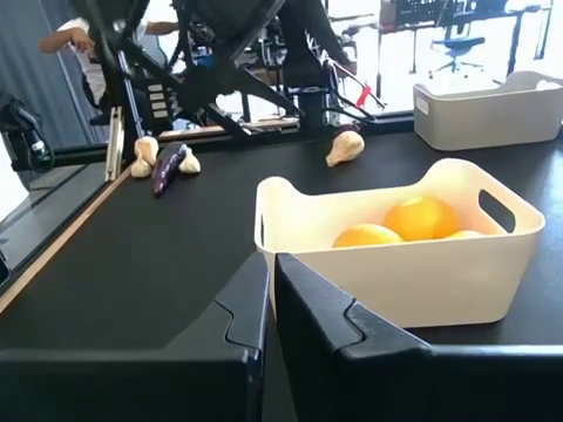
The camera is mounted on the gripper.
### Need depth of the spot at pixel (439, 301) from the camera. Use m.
0.282m

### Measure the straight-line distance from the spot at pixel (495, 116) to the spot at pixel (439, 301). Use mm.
447mm

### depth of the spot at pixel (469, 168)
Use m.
0.337m

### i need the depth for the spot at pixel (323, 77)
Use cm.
68.2cm

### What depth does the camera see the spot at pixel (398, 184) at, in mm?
569mm

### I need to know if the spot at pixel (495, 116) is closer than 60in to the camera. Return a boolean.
True

